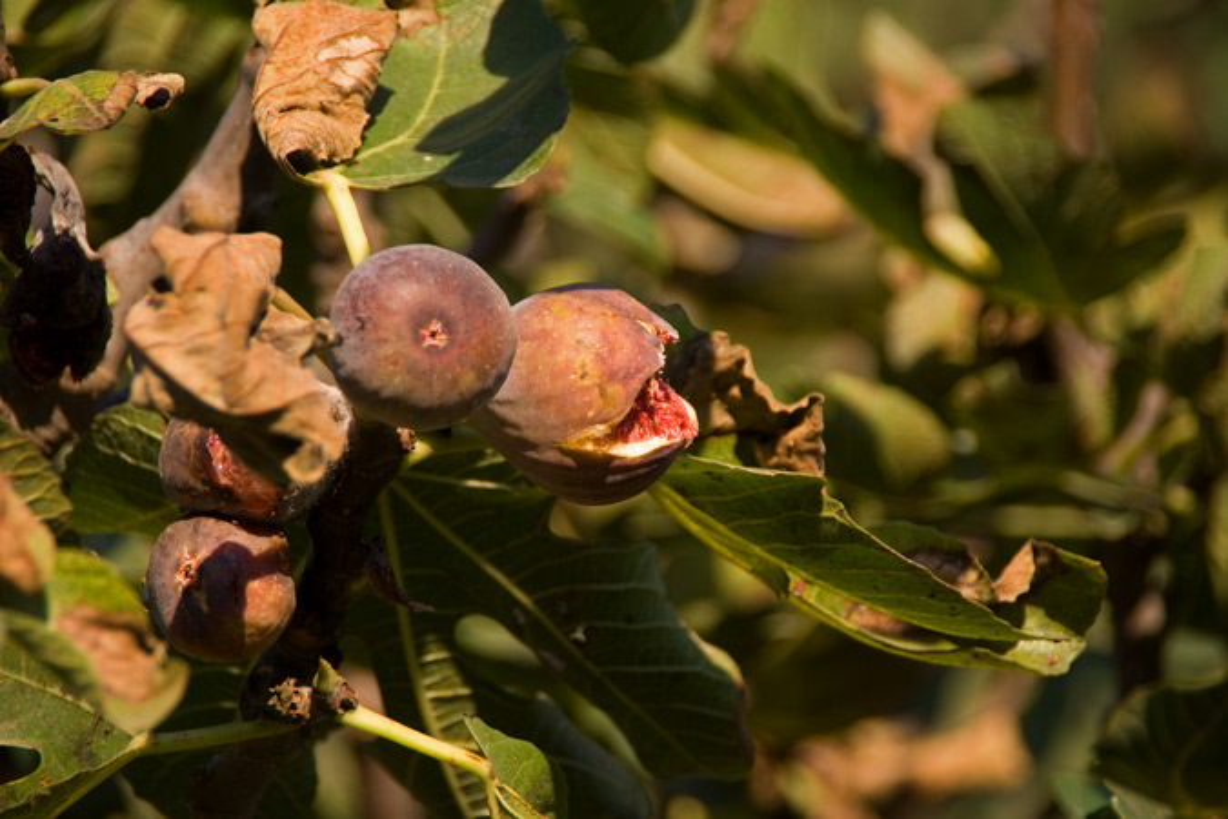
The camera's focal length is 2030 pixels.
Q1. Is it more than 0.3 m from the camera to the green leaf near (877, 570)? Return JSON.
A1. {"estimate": true}

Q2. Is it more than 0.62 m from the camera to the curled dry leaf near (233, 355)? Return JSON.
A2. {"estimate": false}

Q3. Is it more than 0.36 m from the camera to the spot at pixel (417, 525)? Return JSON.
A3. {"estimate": true}

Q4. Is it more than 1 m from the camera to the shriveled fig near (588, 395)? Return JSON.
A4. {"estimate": false}

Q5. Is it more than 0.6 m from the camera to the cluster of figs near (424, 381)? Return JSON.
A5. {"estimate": false}

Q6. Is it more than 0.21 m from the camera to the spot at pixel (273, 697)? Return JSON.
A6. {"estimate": true}

